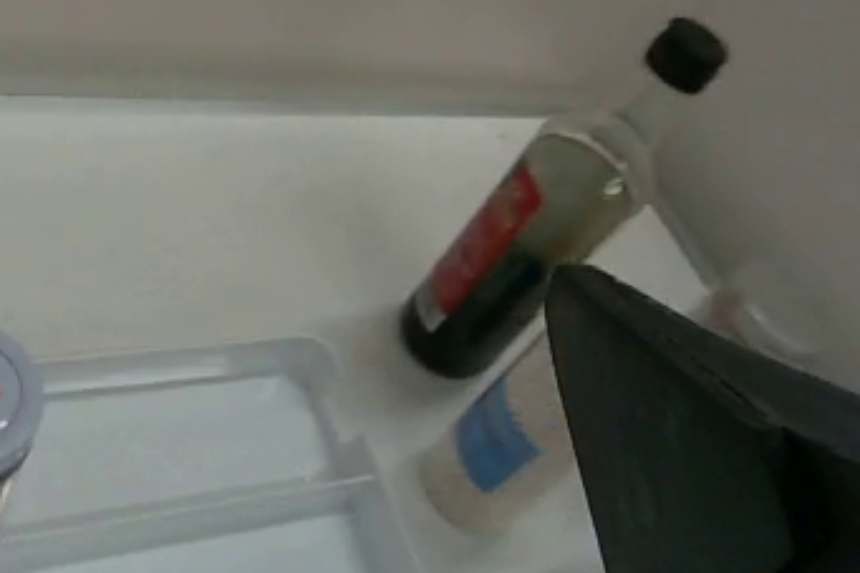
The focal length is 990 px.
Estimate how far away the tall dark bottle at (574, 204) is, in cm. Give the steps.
True size ≈ 5.9 cm
Endpoints: (522, 154), (607, 236)
Size in pixels = √((607 − 522)² + (236 − 154)²) = 118 px
Distance = focal length × true size / size in pixels = 990 × 5.9 / 118 = 49.5 cm
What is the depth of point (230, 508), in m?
0.45
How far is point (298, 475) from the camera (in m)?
0.50
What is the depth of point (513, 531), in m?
0.53
